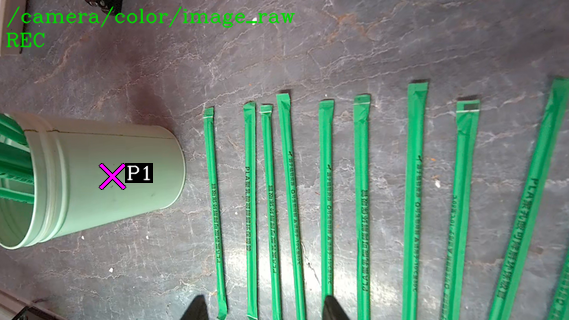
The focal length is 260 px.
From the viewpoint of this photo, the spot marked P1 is 24 centimeters away.
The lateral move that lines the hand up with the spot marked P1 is 15 centimeters left.
